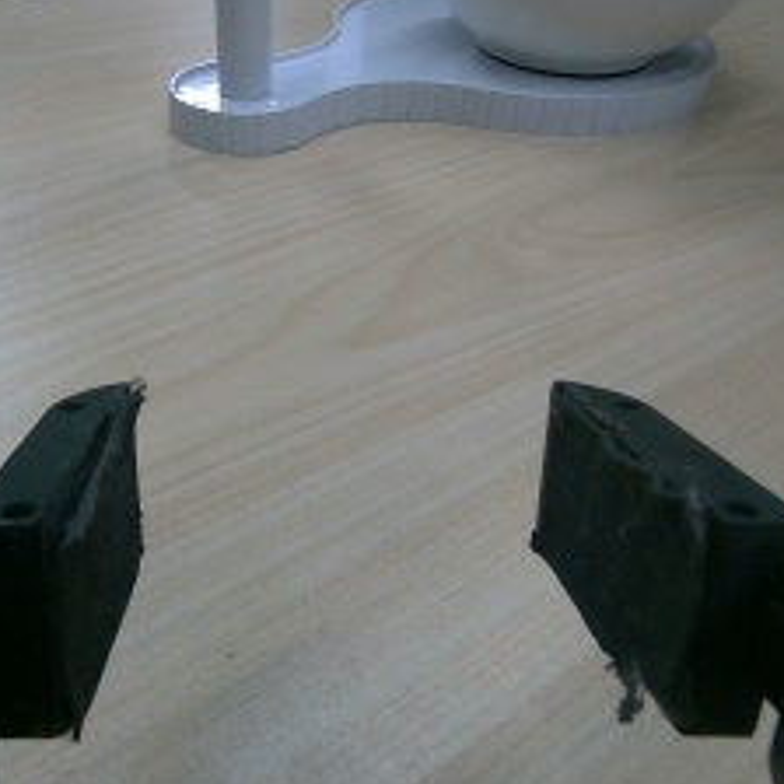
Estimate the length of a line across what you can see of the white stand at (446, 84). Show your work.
True span ≈ 18.4 cm
Opposite edges: (223, 55), (681, 116)
Span in the image = √((681 - 223)² + (116 - 55)²) = 462 px
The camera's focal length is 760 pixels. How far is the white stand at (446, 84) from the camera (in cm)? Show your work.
Depth = focal length × true span / span in the image = 760 × 18.4 / 462 = 30.3 cm
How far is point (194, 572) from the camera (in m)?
0.145
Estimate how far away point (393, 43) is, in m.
0.326
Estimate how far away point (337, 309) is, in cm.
20.7
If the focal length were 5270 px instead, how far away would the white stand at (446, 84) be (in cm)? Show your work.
Depth = focal length × true span / span in the image = 5270 × 18.4 / 462 = 209.9 cm
